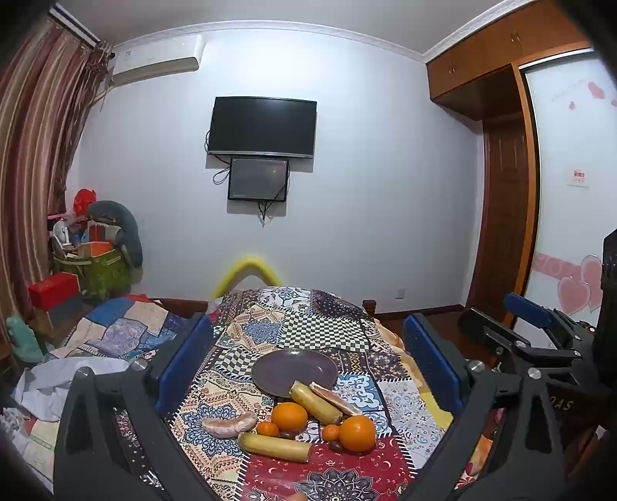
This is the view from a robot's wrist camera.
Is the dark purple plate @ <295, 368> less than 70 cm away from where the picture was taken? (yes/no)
yes
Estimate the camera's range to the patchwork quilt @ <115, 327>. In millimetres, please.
710 mm
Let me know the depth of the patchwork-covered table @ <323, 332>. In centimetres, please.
71.5 cm
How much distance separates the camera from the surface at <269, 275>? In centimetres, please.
168.6 cm
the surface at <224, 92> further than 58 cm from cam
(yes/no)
yes
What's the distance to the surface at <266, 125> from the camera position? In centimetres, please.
142.2 cm
